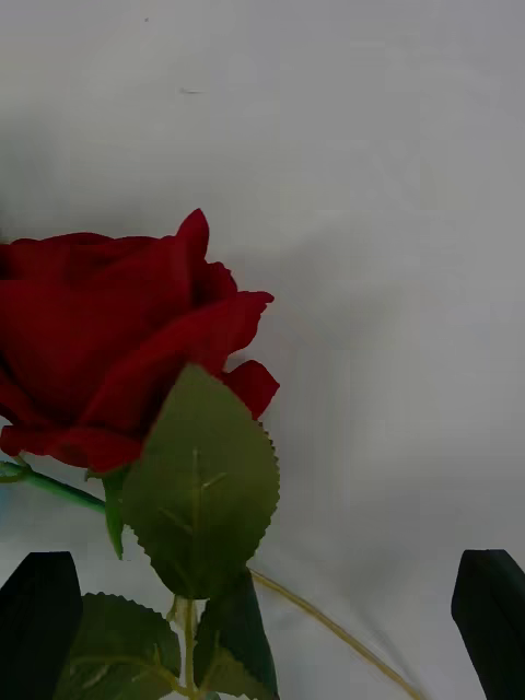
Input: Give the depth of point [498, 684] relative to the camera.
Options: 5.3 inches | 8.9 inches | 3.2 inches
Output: 3.2 inches
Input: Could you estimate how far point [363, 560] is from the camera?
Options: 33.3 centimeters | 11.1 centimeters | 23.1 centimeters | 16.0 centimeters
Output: 16.0 centimeters
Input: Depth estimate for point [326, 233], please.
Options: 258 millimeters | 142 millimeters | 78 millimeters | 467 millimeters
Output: 142 millimeters
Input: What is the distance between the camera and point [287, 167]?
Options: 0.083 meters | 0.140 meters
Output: 0.140 meters
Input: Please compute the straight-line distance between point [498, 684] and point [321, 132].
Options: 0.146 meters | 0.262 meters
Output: 0.146 meters
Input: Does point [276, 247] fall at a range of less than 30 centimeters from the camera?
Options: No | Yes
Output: Yes
